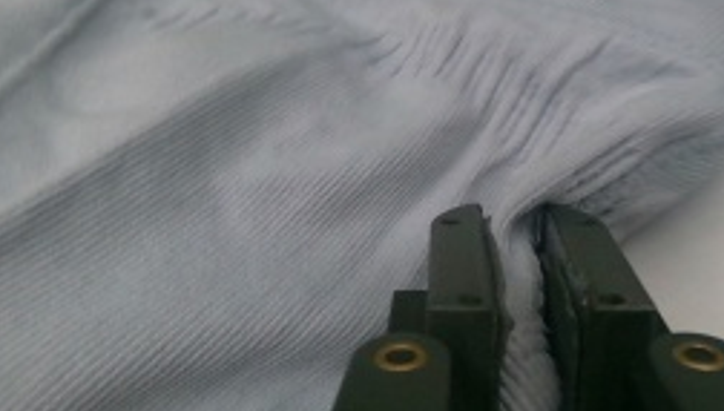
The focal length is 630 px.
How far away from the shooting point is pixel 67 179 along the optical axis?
0.136m

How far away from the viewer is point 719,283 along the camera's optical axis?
0.120 m

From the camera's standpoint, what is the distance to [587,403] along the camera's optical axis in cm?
7.3

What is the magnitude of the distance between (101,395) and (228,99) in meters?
0.073

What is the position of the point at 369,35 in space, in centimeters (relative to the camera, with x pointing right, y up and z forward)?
(0.3, 4.5, 16.8)

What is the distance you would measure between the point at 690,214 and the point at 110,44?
6.08 inches

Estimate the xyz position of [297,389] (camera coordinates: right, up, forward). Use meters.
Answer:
(-0.010, -0.030, 0.104)

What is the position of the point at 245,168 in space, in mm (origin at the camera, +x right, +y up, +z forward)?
(-24, 8, 141)

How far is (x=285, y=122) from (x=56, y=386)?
7.2 centimetres

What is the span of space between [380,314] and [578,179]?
0.043 m

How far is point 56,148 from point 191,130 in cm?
2.9

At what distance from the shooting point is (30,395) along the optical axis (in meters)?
0.103

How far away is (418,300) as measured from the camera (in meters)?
0.088

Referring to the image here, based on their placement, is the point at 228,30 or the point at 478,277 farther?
the point at 228,30

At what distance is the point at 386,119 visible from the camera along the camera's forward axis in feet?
0.462

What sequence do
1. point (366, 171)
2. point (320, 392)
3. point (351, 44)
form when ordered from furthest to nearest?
1. point (351, 44)
2. point (366, 171)
3. point (320, 392)

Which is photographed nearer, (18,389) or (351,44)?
(18,389)

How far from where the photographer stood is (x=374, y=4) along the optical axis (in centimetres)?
17.2

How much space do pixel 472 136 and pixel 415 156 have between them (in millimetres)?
15

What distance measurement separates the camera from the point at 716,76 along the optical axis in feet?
0.415

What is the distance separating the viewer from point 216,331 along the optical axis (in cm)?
10.7

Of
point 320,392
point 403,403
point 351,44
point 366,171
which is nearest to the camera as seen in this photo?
point 403,403

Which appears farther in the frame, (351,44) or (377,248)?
(351,44)
